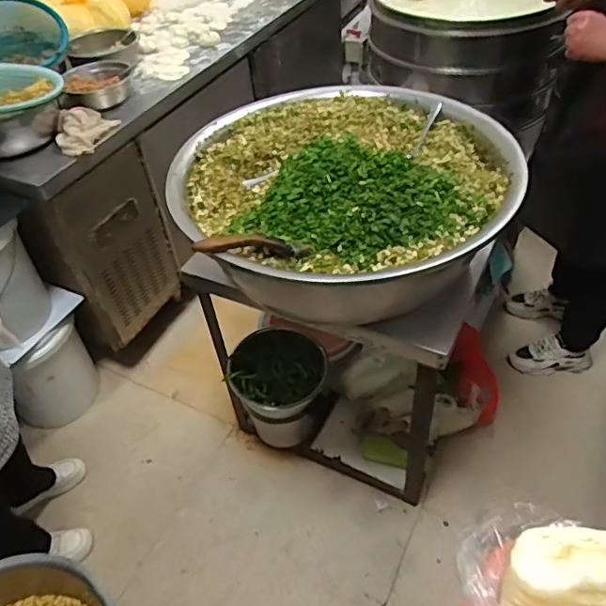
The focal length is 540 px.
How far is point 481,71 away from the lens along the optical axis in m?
1.373

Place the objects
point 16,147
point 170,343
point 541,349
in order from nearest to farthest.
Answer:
point 16,147, point 541,349, point 170,343

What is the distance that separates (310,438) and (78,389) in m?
0.727

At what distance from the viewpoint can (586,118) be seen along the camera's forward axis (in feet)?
3.884

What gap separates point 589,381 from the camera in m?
1.710

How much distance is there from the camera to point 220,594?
52.85 inches

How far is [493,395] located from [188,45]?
1.481 metres

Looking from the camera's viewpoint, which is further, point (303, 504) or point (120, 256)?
point (120, 256)

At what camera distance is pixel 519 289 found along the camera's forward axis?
204.3cm

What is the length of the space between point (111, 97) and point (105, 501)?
115.0cm

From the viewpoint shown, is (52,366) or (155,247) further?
(155,247)

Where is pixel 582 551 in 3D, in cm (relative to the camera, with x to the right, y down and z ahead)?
(13.4, 11.9, 26.0)

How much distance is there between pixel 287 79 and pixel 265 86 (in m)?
0.184

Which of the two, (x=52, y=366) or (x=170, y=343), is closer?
(x=52, y=366)

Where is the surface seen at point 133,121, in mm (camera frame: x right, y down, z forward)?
(-460, -493, 1451)

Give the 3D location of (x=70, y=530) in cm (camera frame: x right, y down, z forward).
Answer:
(-62.1, 60.8, 144.0)

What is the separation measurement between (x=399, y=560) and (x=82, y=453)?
970mm

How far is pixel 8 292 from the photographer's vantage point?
4.439 ft

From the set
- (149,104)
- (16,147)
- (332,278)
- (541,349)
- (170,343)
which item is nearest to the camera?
(332,278)

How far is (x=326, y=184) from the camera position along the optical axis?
0.926 m

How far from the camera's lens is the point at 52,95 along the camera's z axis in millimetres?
1339

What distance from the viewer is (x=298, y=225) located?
3.019 feet

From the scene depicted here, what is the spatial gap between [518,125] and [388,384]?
902mm
